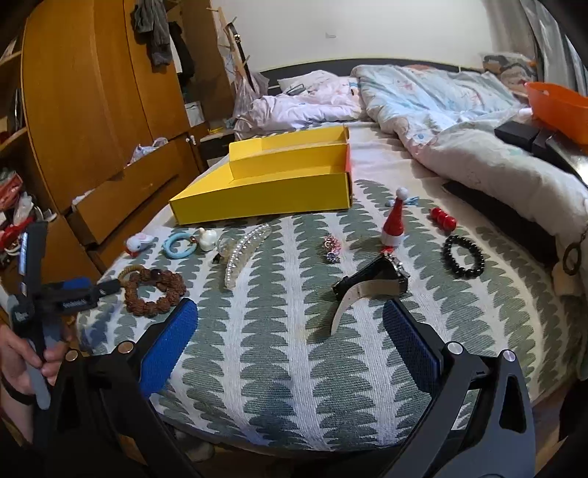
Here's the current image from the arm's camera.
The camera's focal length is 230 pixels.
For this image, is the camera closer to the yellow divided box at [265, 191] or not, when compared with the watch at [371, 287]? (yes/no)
No
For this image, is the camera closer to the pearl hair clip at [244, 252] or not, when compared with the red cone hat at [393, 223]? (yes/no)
No
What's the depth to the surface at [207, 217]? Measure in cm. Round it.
39 cm
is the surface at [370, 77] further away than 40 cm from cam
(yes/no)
Yes
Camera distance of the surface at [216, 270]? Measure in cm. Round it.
30 cm
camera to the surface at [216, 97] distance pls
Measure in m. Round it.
1.72 m
